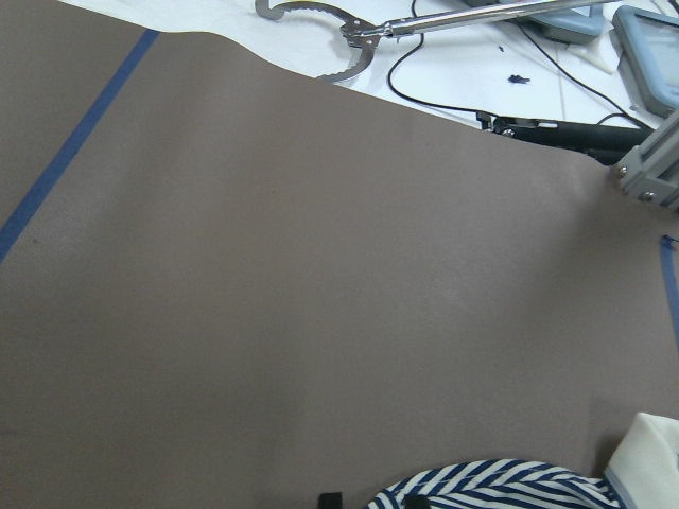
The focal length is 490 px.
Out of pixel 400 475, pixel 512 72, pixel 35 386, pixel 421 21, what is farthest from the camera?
pixel 512 72

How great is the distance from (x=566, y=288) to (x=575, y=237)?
5.9 cm

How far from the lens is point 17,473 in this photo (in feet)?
0.716

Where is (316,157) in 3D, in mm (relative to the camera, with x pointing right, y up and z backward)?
(-18, 77, -379)

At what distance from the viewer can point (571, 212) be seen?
424 mm

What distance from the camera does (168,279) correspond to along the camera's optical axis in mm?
289

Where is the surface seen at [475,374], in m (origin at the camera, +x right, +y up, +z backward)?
(0.086, -0.075, -0.315)

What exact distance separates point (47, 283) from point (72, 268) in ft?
0.049

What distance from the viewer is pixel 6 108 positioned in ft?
1.052

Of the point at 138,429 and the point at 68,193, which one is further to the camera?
the point at 68,193

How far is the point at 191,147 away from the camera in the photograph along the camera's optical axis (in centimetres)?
34.8

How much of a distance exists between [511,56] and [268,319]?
1.682 ft

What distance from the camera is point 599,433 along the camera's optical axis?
317 mm

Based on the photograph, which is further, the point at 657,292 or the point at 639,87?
the point at 639,87

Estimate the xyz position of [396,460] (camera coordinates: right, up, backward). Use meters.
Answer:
(0.031, -0.111, -0.269)

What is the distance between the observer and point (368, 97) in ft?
1.436

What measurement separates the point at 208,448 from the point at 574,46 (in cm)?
69.8

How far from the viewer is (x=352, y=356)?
11.69 inches

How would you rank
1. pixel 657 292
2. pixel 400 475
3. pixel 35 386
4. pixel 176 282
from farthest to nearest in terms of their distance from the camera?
pixel 657 292 > pixel 176 282 > pixel 400 475 > pixel 35 386

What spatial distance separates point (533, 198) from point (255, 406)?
297 mm

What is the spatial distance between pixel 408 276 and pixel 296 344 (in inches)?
3.84

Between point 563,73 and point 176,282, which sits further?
point 563,73

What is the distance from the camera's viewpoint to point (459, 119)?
0.522 m
